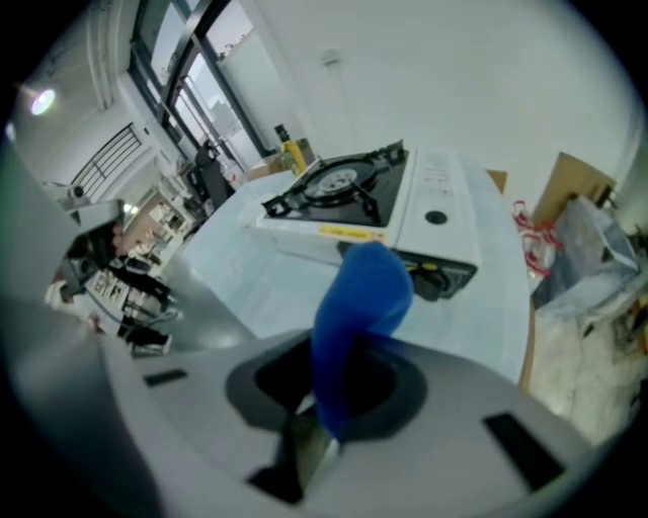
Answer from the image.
If I'm looking through this camera, how far away is the point at (x=355, y=135)?

about 862 millimeters

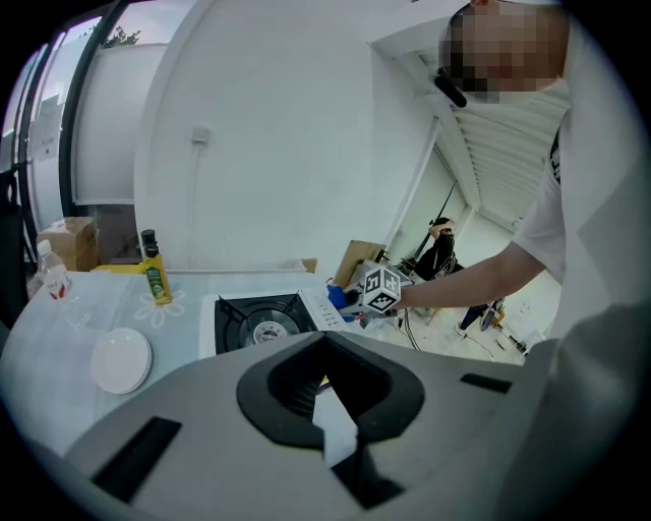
If I'm looking through this camera, how far away is the point at (x=370, y=187)?

about 1288 millimeters

